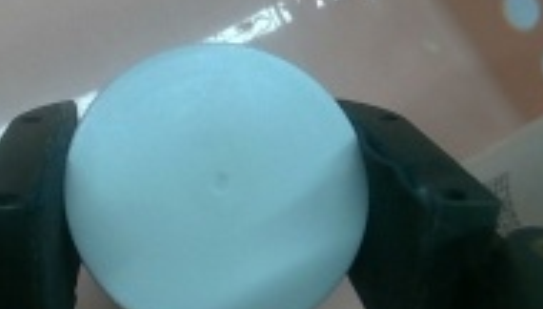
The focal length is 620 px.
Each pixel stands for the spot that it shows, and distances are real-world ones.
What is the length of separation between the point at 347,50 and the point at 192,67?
8.0cm

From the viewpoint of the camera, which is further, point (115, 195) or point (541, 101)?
point (541, 101)

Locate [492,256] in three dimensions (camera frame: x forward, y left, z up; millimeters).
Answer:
(77, -26, -12)

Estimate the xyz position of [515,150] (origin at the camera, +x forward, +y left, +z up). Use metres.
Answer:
(0.110, -0.040, 0.000)

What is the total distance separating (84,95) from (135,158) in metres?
0.07

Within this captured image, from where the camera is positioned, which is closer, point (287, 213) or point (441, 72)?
point (287, 213)

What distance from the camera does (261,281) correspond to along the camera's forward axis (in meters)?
0.07

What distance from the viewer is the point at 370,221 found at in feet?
0.28

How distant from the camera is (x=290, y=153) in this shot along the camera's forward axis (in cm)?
7.9

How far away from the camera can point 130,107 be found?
76 mm

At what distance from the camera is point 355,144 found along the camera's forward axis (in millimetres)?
86

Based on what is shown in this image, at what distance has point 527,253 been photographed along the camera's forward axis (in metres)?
0.07

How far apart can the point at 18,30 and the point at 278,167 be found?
3.61 inches

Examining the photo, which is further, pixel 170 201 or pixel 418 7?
pixel 418 7

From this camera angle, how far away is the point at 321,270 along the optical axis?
0.257 ft

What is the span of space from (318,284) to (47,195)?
0.117 ft

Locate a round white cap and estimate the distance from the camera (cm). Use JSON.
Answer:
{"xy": [215, 193], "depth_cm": 7.5}

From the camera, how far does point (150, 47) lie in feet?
0.48
